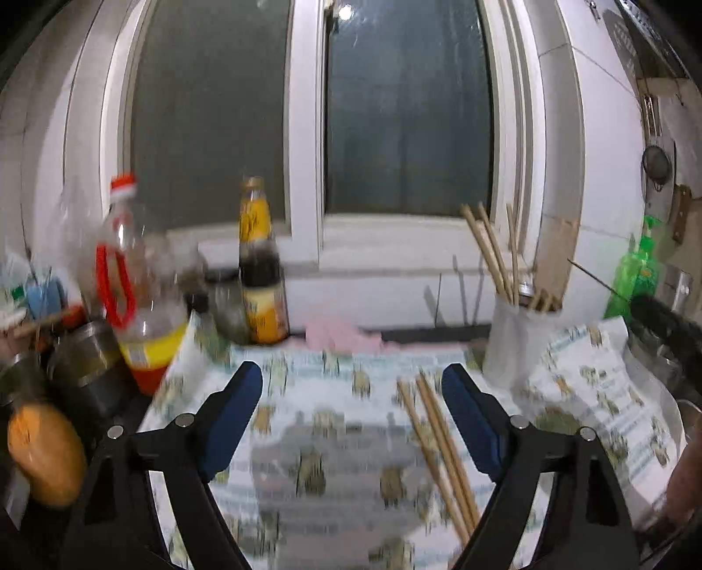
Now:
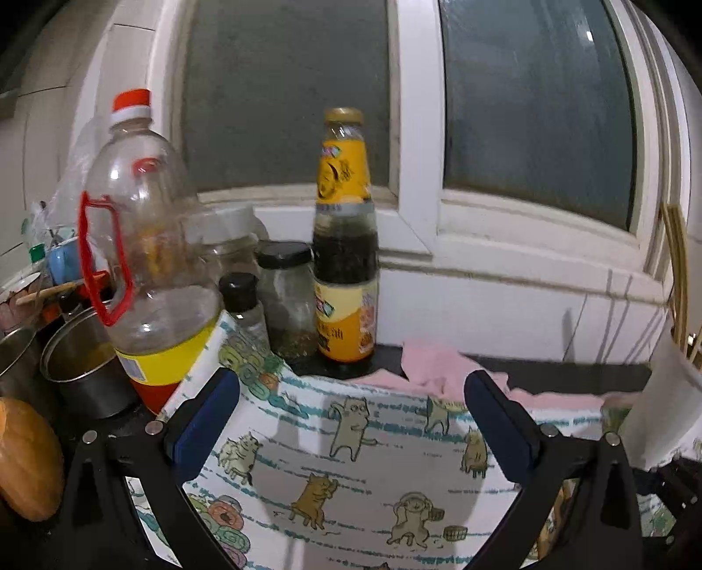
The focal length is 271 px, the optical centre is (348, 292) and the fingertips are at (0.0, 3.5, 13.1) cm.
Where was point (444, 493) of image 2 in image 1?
[342, 405]
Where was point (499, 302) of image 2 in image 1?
[371, 288]
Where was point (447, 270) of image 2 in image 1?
[330, 271]
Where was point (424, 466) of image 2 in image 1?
[327, 392]
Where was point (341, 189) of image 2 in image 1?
[253, 233]
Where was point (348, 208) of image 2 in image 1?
[258, 244]
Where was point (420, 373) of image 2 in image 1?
[318, 339]
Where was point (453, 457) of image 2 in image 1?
[346, 385]
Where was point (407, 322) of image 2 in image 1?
[308, 309]
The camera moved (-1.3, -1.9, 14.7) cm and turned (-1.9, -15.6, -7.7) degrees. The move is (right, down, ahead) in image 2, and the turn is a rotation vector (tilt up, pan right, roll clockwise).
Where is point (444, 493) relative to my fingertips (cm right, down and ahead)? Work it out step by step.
Same point in image 1: (342, 405)
Lens distortion: too large to triangulate
Depth ≈ 14.5 cm
Right of the camera ≈ 6.9 cm
Down from the camera ≈ 14.4 cm
From the fingertips = (right, down, depth) − fingertips = (6.9, 14.4, 14.5) − (0.0, 3.5, 13.1) = (6.9, 10.9, 1.4) cm
Between the fingers? no
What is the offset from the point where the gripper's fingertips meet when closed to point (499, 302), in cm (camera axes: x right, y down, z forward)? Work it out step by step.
Same point in image 1: (371, 288)
Lens distortion: too large to triangulate
Depth ≈ 26.4 cm
Right of the camera ≈ 16.6 cm
Down from the camera ≈ 1.1 cm
From the fingertips = (right, down, depth) − fingertips = (16.6, 1.1, 26.4) − (0.0, 3.5, 13.1) = (16.6, -2.4, 13.3) cm
Between the fingers? no
